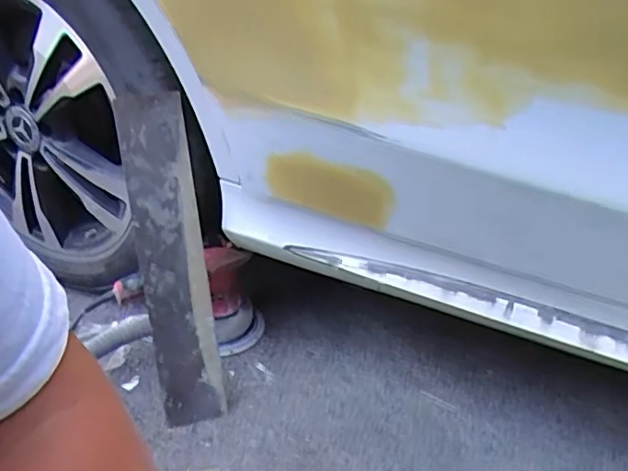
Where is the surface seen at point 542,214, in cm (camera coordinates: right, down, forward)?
(24.4, -2.2, 64.7)

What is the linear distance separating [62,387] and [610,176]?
0.56 meters

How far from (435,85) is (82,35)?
19.55 inches

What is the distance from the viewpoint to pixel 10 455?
0.26m

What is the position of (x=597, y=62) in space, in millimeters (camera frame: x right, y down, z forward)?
(283, -173, 604)

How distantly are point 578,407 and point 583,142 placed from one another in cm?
52.6

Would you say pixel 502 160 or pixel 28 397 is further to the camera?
pixel 502 160

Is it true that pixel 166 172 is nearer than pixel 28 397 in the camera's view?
No

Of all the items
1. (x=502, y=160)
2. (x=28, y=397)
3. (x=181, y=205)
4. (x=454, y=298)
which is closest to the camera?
(x=28, y=397)

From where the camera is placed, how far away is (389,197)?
2.345 ft

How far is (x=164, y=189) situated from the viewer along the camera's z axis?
84.6 centimetres

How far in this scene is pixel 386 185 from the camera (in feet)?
2.29

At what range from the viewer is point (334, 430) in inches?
34.95

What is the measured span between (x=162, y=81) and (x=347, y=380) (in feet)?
1.72

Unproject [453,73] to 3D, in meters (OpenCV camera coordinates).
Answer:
(0.155, -0.180, 0.670)

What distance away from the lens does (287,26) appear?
67.7 cm

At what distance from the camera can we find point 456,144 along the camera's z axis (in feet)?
2.18

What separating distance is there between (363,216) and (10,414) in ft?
1.81

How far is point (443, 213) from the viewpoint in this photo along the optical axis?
2.299 ft

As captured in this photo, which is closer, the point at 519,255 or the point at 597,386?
the point at 519,255

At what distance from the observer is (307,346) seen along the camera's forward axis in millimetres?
1041

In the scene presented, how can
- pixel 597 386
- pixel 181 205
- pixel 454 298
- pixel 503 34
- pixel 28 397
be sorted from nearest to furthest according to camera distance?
pixel 28 397 < pixel 503 34 < pixel 454 298 < pixel 181 205 < pixel 597 386

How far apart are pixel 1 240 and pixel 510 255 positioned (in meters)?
0.57
